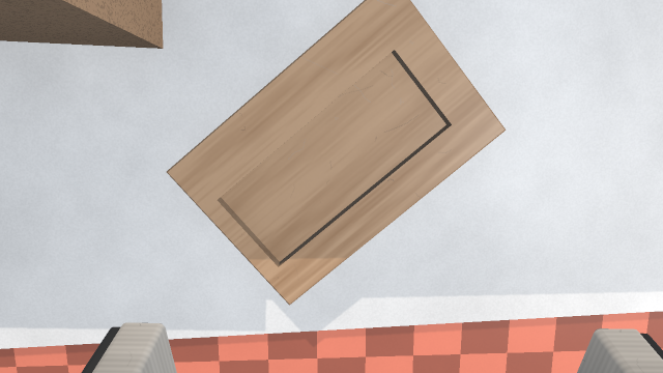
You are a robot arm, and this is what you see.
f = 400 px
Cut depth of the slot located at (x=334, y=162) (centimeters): 0.5 cm
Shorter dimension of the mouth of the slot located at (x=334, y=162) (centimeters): 3.0 cm
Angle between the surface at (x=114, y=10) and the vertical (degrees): 0°
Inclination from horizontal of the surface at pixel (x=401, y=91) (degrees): 0°
